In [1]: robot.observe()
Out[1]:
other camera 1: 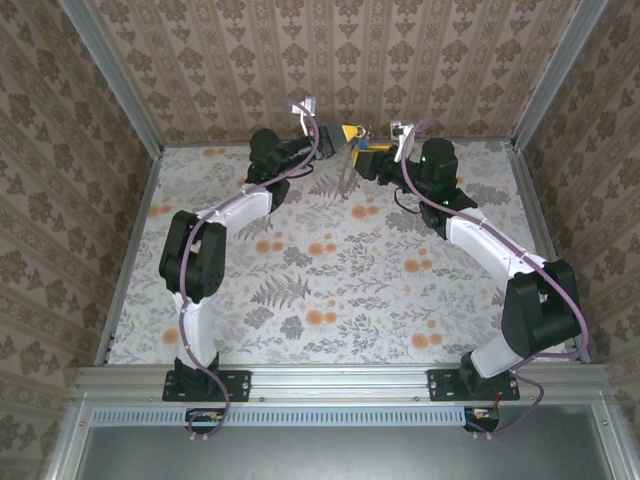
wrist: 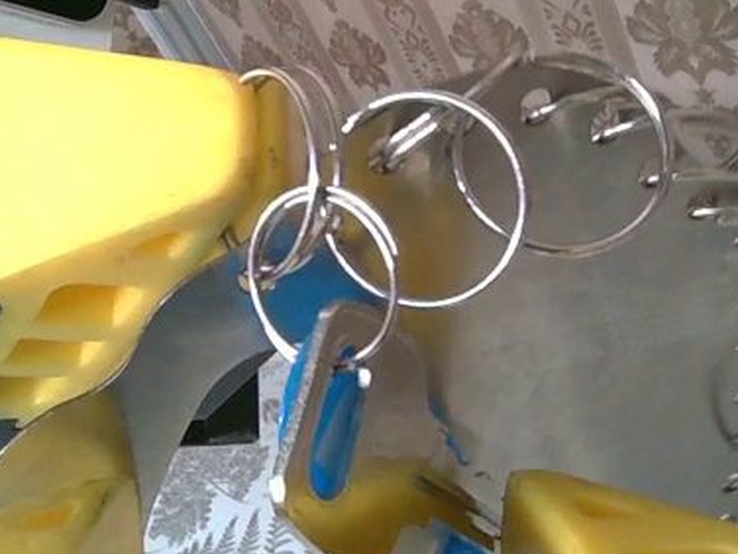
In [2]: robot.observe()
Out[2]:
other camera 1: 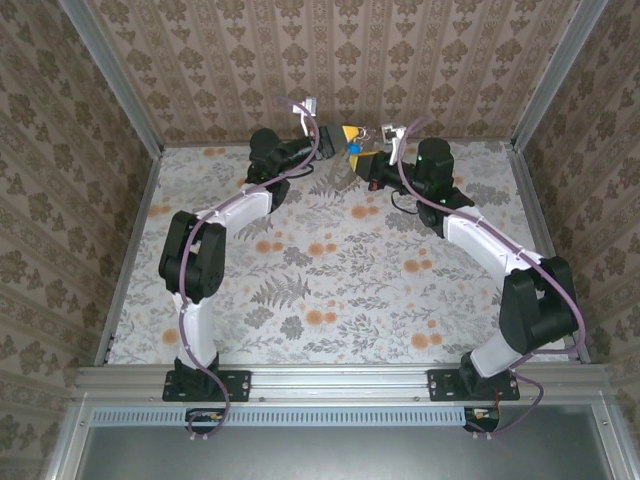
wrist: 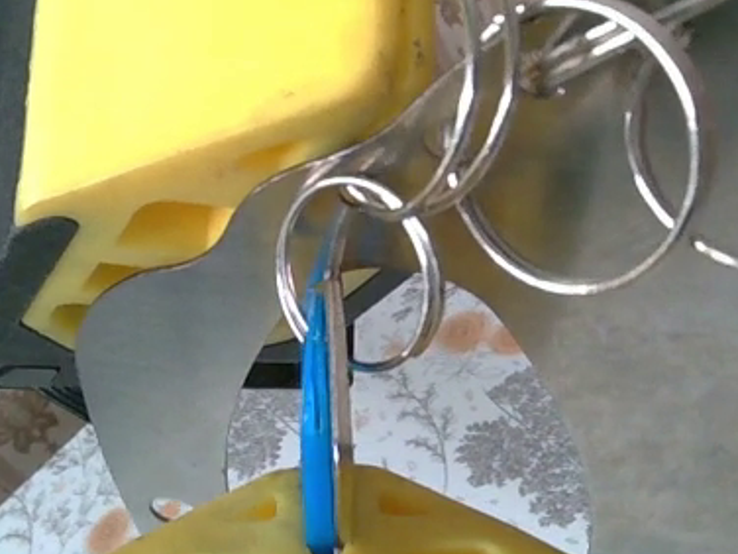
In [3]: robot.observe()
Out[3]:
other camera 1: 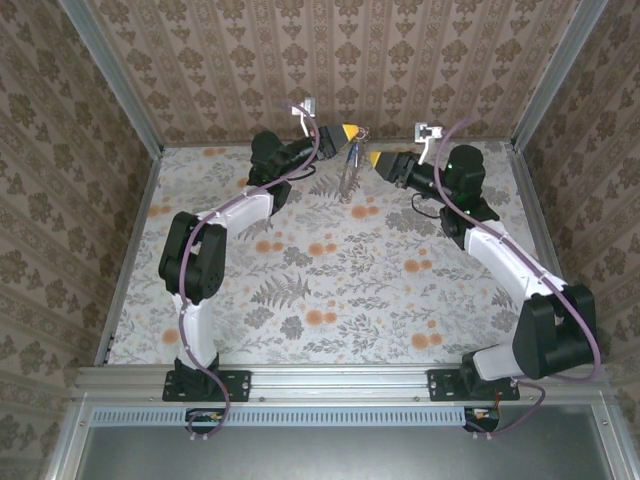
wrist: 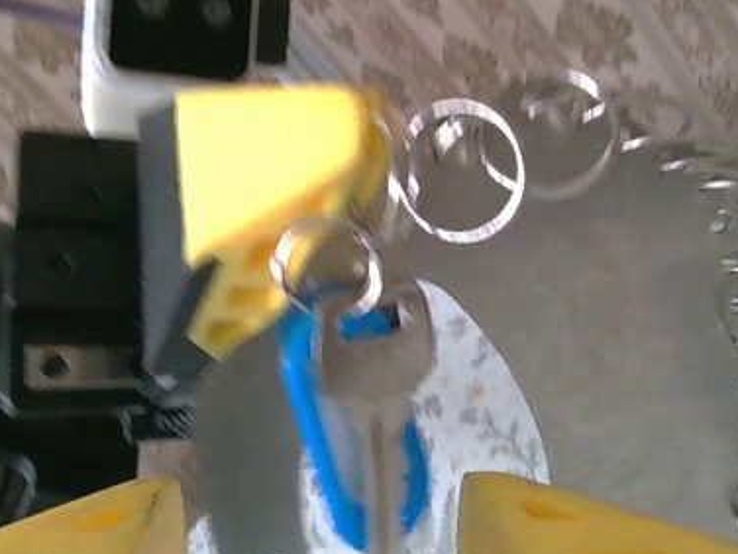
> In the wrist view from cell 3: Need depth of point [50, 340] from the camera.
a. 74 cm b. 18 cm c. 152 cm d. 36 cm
b. 18 cm
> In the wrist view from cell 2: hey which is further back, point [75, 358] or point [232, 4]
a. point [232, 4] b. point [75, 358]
b. point [75, 358]
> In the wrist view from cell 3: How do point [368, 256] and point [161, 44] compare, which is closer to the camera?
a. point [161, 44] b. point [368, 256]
b. point [368, 256]
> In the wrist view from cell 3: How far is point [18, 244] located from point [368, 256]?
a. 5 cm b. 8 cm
b. 8 cm
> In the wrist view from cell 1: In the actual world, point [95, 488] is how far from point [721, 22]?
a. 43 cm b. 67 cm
a. 43 cm
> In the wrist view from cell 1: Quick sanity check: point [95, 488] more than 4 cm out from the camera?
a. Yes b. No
a. Yes
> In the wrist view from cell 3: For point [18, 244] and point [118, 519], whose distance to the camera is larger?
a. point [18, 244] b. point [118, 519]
a. point [18, 244]
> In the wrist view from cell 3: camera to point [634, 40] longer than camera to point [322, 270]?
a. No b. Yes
b. Yes
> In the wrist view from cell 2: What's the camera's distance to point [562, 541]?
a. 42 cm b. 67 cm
a. 42 cm
